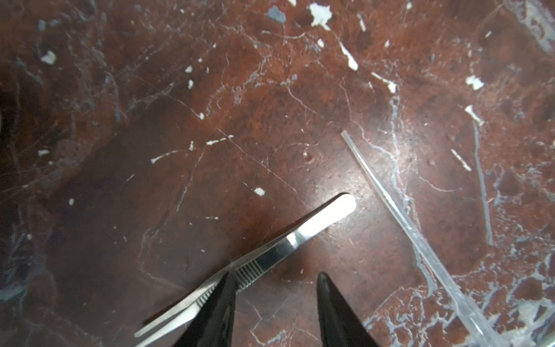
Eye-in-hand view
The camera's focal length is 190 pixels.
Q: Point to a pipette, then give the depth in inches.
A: (405, 216), 4.1 in
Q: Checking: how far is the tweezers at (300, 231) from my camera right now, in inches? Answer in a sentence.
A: I'd estimate 4.1 in.
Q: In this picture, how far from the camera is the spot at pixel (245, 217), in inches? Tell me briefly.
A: Roughly 4.1 in from the viewpoint.
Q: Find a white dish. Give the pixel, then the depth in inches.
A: There isn't a white dish in this view.
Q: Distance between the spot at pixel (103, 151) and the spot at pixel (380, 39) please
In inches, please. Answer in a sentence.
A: They're about 5.7 in apart.
